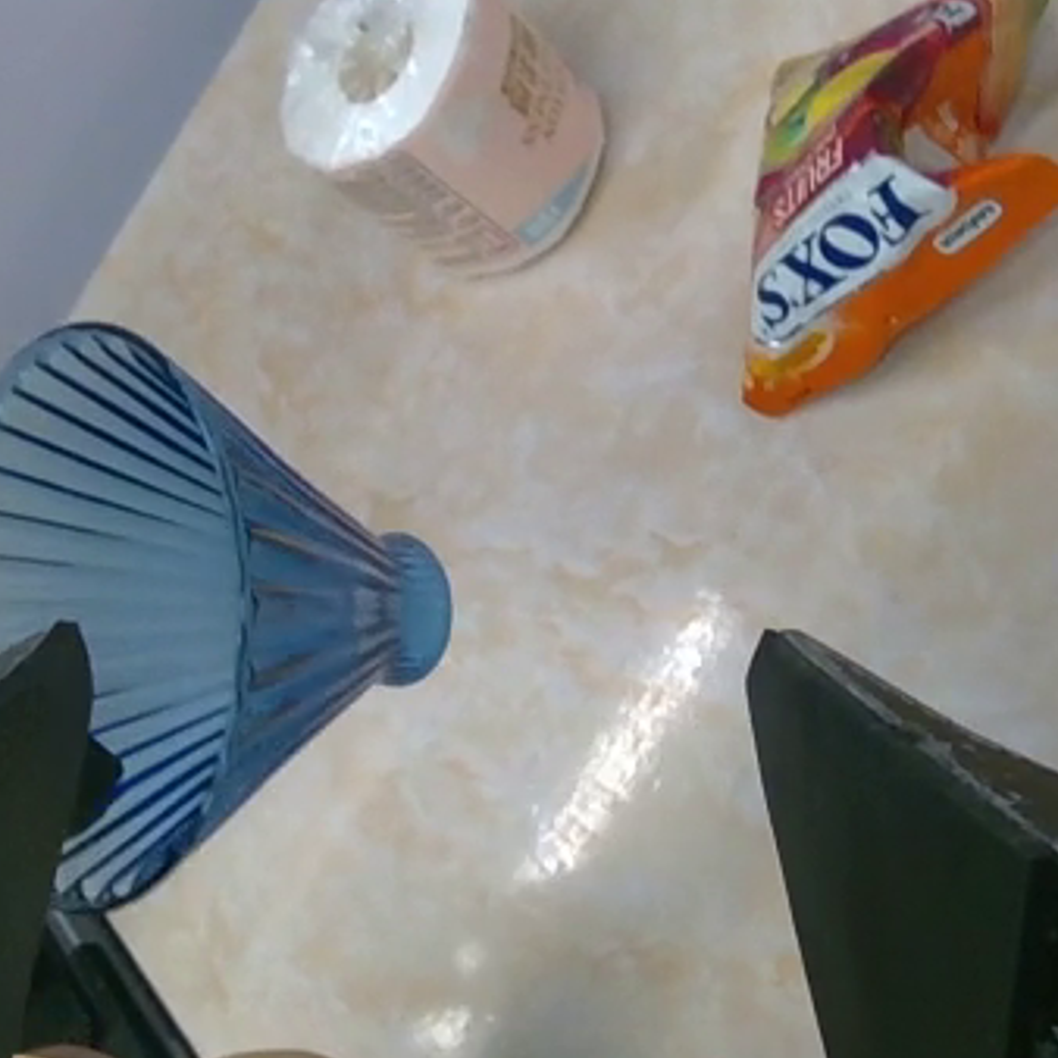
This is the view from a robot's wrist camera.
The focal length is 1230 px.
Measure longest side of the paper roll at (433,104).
0.143 m
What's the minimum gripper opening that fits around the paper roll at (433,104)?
0.101 m
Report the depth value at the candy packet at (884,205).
0.392 m
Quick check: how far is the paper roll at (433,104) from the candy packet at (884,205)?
0.179 m
